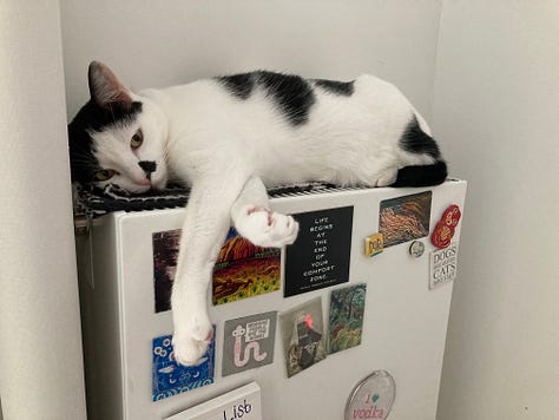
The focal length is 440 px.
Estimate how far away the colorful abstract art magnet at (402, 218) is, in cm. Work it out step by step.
Edge pixels: (431, 191), (385, 247)
Physical size ≈ 13.6 cm
Apparent size = √((431 - 385)² + (247 - 191)²) = 72 px
Distance from the camera = focal length · physical size / apparent size = 440 · 13.6 / 72 = 83.1 cm
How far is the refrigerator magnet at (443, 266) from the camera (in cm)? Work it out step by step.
Edge pixels: (456, 244), (430, 289)
Physical size ≈ 10.9 cm
Apparent size = √((456 - 430)² + (289 - 244)²) = 52 px
Distance from the camera = focal length · physical size / apparent size = 440 · 10.9 / 52 = 92.2 cm
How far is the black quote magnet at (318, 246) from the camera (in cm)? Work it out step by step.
Edge pixels: (318, 210), (318, 289)
Physical size ≈ 13.1 cm
Apparent size = 289 - 210 = 79 px
Distance from the camera = focal length · physical size / apparent size = 440 · 13.1 / 79 = 73.0 cm
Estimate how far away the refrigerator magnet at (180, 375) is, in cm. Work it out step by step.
Edge pixels: (214, 327), (154, 401)
Physical size ≈ 13.7 cm
Apparent size = √((214 - 154)² + (401 - 327)²) = 95 px
Distance from the camera = focal length · physical size / apparent size = 440 · 13.7 / 95 = 63.5 cm
